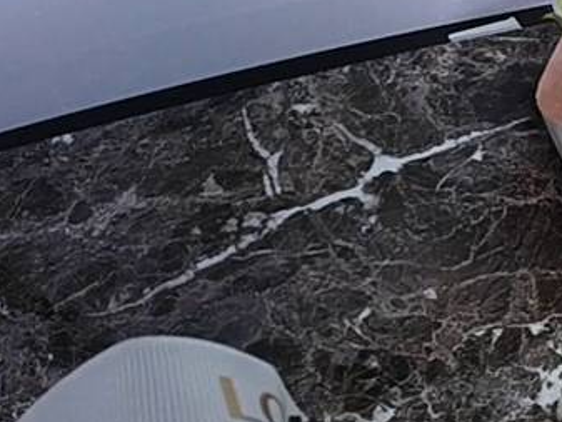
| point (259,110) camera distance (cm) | 37.1 |
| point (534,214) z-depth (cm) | 31.0 |
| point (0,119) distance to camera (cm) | 39.7 |
